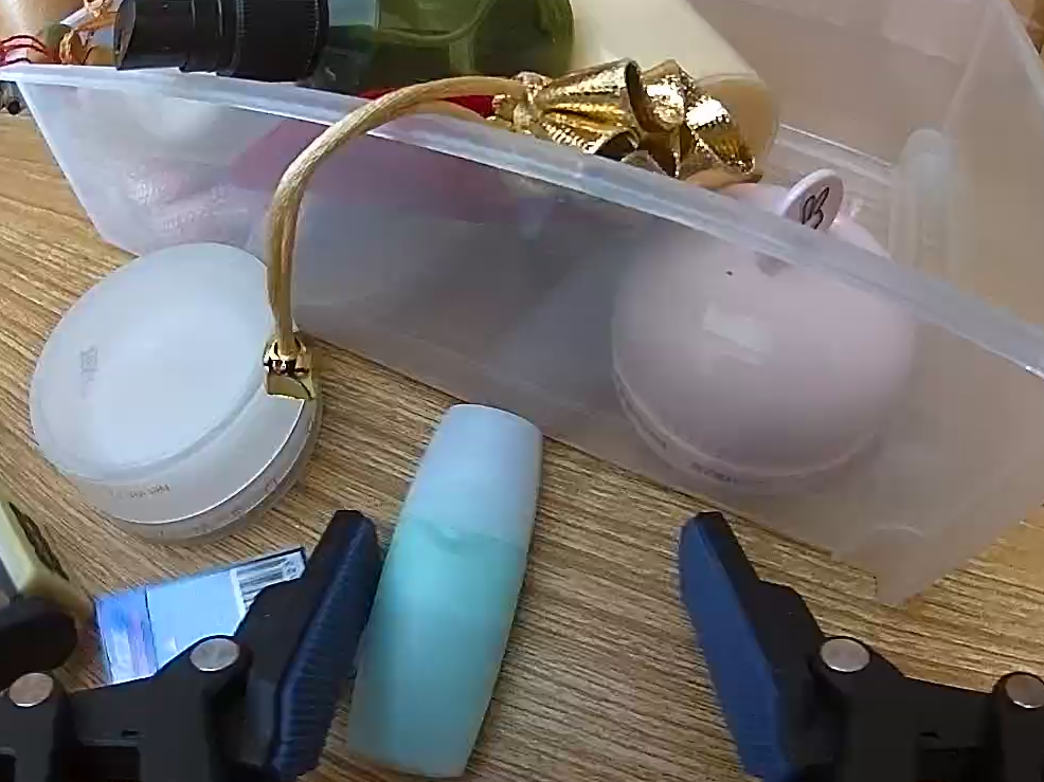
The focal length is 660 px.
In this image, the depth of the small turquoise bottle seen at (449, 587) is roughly 4.3 in.
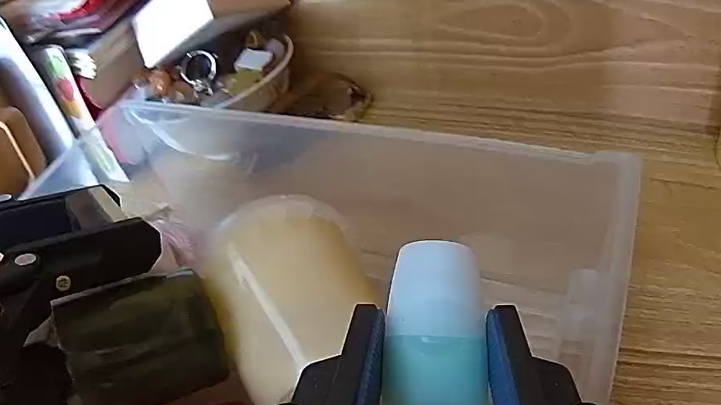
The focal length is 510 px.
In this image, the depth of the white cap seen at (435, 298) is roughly 4.7 in.
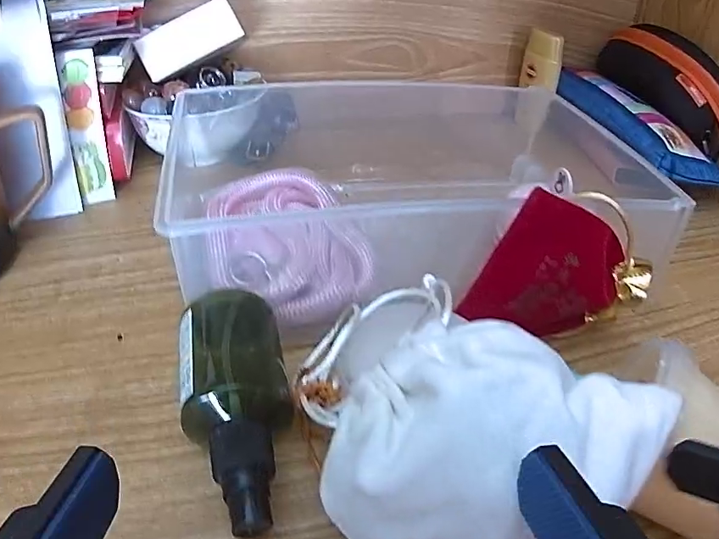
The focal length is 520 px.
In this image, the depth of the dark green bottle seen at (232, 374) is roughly 7.0 in.
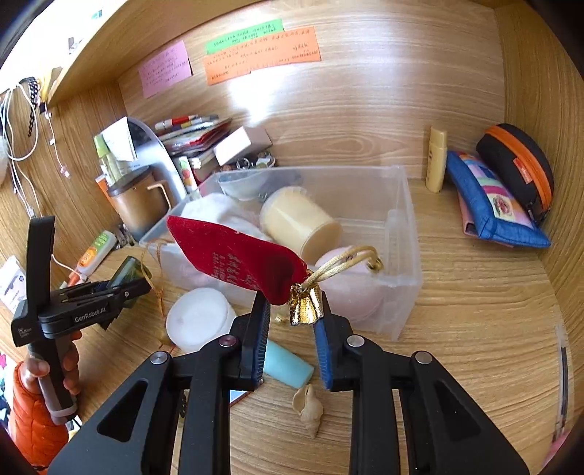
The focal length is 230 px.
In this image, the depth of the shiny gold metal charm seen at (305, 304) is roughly 4.0 in.
